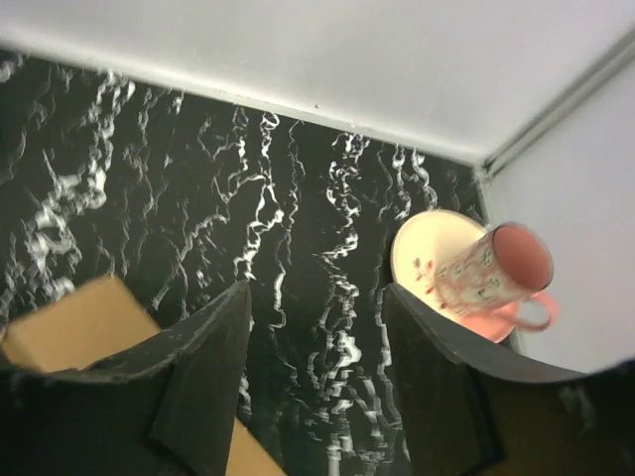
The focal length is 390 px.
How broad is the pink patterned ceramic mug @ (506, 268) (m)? 0.130 m.
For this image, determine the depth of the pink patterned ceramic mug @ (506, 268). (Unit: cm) 44.9 cm.
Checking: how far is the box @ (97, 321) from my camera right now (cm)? 22.4 cm.
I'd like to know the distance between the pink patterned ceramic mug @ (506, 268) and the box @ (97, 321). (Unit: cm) 41.2 cm.
